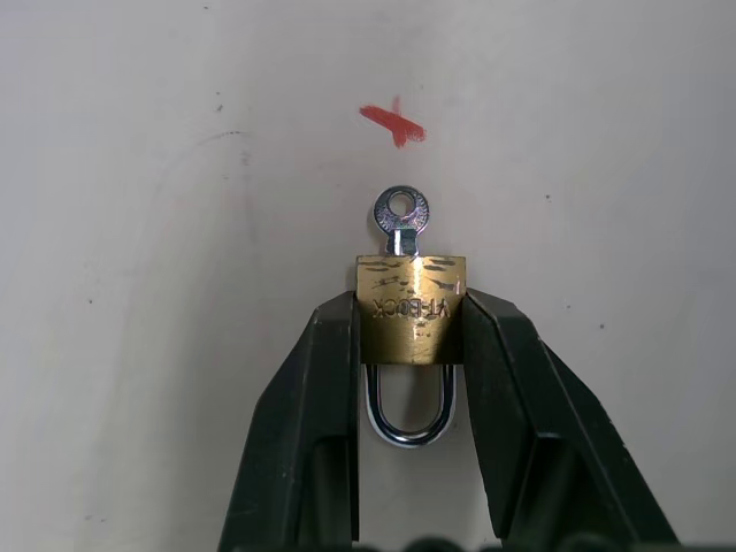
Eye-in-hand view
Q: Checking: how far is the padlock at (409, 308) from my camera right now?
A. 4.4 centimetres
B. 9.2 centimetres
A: B
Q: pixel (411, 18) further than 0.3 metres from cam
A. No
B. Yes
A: A
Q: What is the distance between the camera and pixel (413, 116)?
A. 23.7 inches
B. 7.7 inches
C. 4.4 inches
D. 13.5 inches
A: C
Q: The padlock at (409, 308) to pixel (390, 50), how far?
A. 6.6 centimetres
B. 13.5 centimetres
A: A
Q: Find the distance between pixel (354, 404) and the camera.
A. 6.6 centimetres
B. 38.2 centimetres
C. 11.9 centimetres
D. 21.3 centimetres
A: A
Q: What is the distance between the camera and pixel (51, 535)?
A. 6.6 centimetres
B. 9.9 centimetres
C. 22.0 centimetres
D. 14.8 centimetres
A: B
